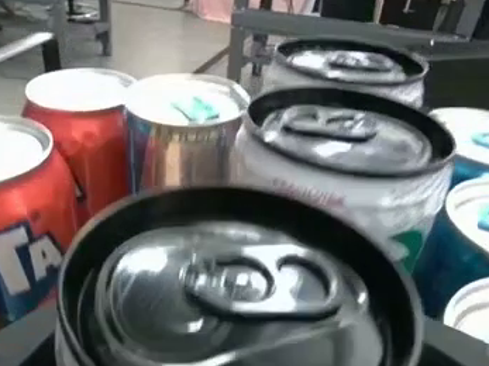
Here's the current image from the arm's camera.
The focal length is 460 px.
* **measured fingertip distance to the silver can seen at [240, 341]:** 0.045 metres.
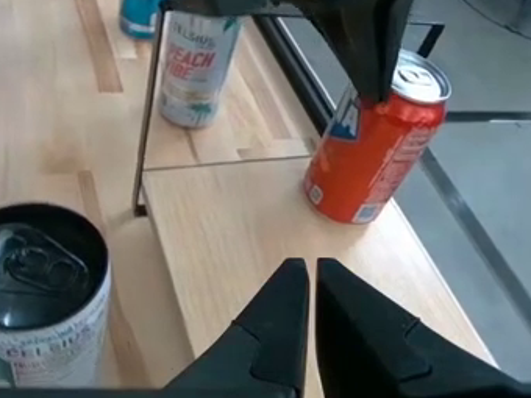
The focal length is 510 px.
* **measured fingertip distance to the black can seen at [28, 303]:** 0.116 metres.
